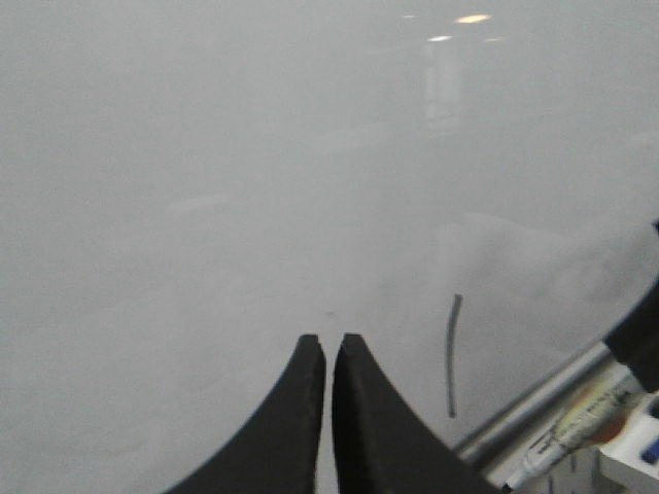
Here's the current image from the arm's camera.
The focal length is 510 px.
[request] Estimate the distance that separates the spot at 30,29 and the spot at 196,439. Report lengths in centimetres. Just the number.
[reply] 17.2
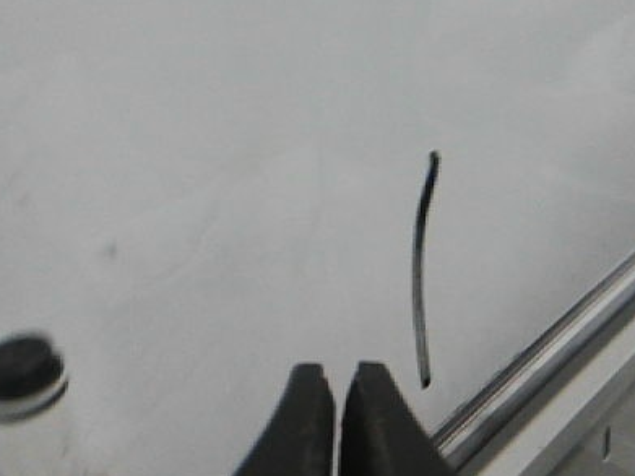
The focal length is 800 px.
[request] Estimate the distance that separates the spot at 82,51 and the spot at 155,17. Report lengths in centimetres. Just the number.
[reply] 1.7
